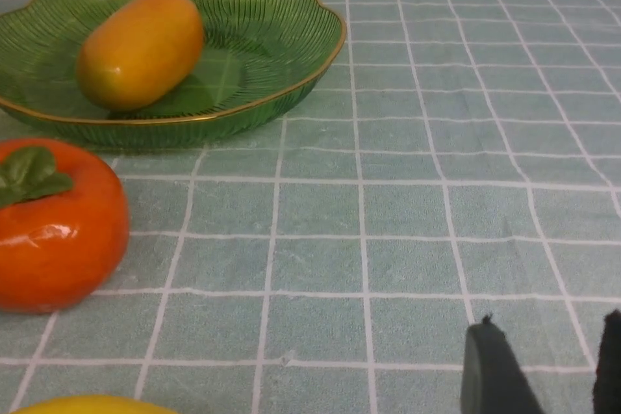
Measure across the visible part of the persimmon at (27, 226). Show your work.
Real size ≈ 8.1 cm
Opposite edges: (27, 138), (27, 312)
Size in the image = 312 − 138 = 174 px
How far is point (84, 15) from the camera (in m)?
0.467
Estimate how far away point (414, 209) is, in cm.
33.4
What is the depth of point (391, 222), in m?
0.324
